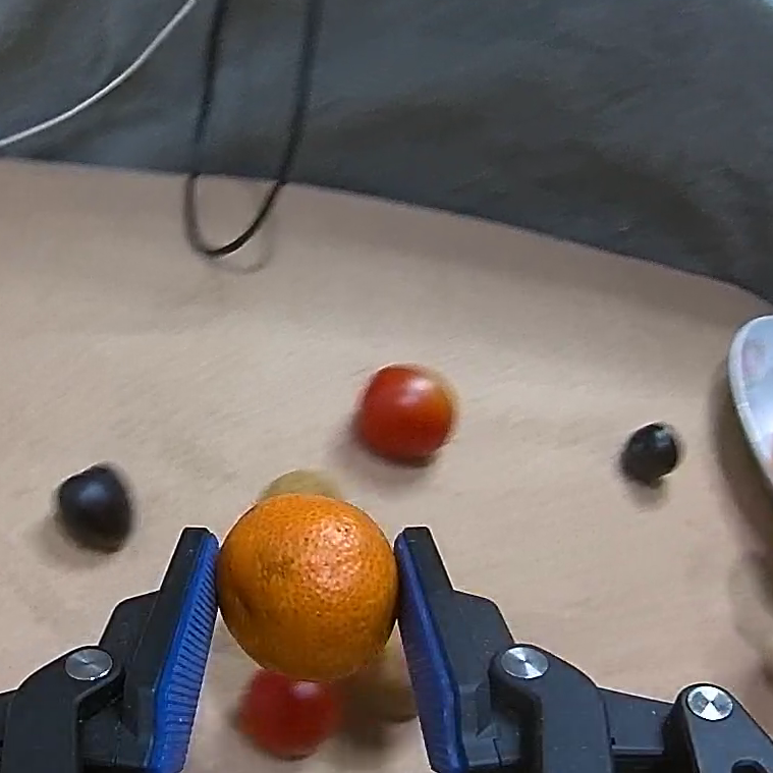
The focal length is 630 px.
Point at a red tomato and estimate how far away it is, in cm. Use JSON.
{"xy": [406, 408], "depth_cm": 19.8}
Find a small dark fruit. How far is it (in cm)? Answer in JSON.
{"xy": [95, 505], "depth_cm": 16.3}
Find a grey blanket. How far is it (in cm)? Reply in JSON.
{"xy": [531, 54], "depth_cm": 25.2}
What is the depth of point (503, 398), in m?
0.238
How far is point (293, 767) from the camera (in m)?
0.139
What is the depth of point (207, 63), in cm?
26.4
